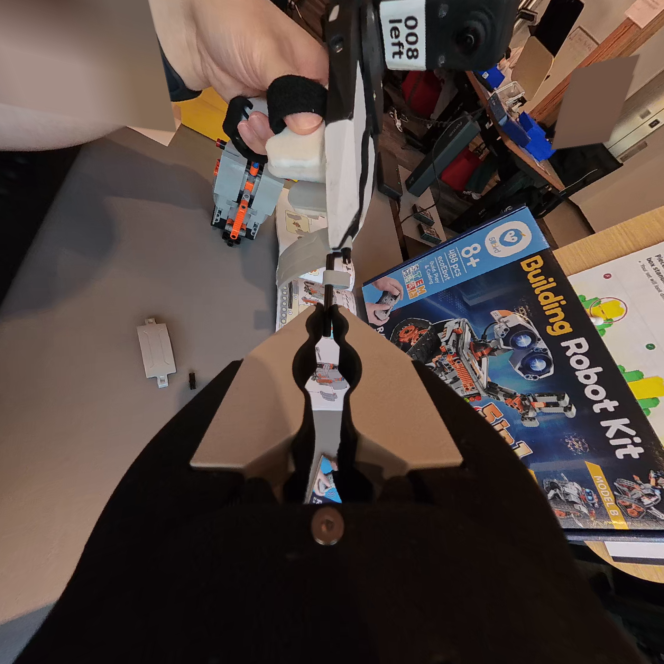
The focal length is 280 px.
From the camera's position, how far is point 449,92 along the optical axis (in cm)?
284.3

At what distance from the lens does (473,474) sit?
0.062m

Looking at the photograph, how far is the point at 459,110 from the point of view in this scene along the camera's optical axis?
255.5 centimetres

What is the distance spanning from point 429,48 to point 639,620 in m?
2.304

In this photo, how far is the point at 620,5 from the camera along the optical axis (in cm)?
392.1

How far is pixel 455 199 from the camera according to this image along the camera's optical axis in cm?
282.2

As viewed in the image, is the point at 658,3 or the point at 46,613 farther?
the point at 658,3

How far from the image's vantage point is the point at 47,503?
19.7cm

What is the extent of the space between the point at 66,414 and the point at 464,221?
2.754 metres

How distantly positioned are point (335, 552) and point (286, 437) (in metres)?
0.028

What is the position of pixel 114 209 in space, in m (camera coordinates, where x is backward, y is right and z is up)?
(-0.309, -0.241, 0.136)

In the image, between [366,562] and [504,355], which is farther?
[504,355]

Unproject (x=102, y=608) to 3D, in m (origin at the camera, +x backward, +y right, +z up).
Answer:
(-0.041, -0.034, -0.041)

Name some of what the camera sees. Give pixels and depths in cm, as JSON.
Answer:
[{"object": "tiny black pin", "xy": [192, 380], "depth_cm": 27.3}, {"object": "small grey bushing", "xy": [337, 279], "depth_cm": 15.2}]

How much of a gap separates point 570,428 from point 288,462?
0.945ft

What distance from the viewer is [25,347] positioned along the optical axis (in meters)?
0.226

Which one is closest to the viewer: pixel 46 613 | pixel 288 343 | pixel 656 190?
pixel 288 343

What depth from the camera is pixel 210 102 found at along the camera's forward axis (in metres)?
0.381
